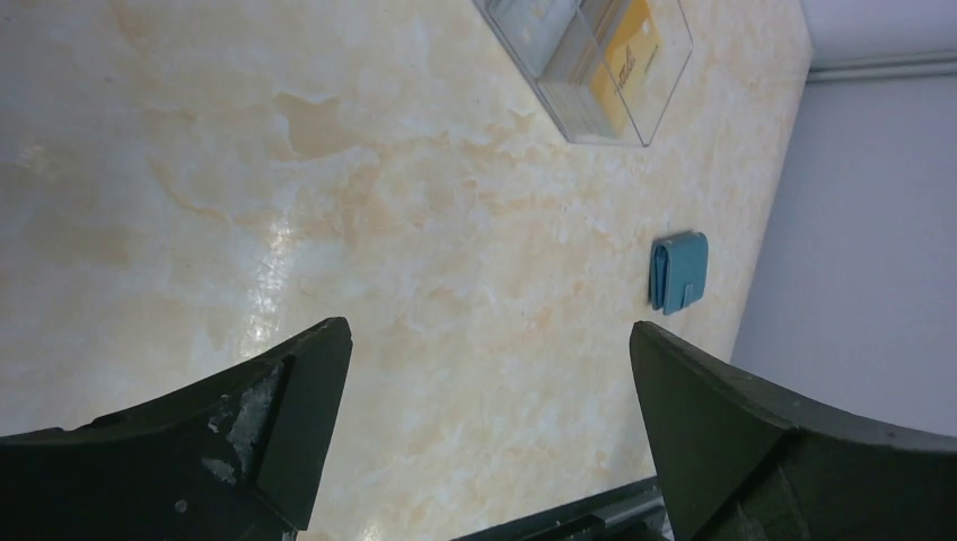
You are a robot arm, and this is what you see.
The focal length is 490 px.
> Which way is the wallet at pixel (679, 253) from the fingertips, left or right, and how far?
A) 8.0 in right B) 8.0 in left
A) 8.0 in right
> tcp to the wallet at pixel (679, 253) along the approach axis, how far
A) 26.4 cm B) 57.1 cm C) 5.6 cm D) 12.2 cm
A) 26.4 cm
